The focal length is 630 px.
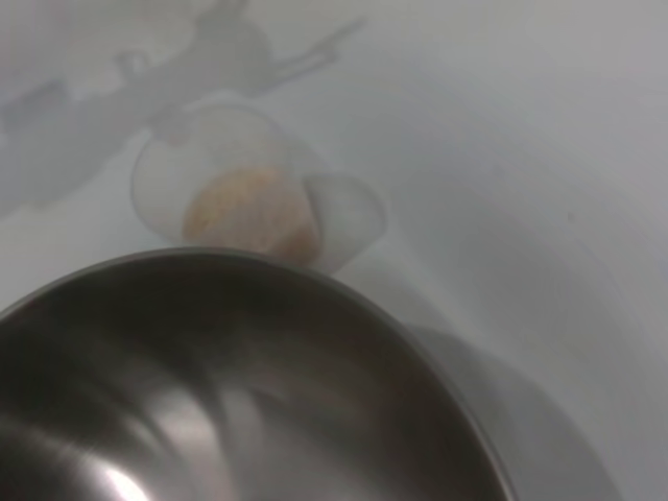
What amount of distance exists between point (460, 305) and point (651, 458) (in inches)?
3.81

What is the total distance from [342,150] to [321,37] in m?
0.092

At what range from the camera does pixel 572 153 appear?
1.047 ft

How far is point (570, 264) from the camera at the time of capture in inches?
11.48

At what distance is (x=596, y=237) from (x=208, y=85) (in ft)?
0.810

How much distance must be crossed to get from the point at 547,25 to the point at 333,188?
15.6 cm

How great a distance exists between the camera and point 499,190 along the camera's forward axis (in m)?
0.318

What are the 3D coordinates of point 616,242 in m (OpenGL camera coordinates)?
(0.126, 0.004, -0.292)

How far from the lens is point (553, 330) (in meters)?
0.279

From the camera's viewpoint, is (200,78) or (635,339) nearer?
(635,339)

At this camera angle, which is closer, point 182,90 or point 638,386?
point 638,386

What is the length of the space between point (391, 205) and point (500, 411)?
0.117 meters

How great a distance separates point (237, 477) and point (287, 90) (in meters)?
0.227

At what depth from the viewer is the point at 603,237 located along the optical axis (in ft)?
0.966

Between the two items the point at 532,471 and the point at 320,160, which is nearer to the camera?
the point at 532,471

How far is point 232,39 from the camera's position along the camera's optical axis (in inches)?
16.30

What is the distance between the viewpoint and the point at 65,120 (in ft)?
1.341

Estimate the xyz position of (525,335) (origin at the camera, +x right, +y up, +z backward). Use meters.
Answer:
(0.081, -0.037, -0.280)

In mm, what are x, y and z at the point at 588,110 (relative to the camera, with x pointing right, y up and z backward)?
(128, 73, -330)

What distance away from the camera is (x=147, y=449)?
26.2 cm

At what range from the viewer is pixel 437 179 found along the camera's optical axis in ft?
1.078
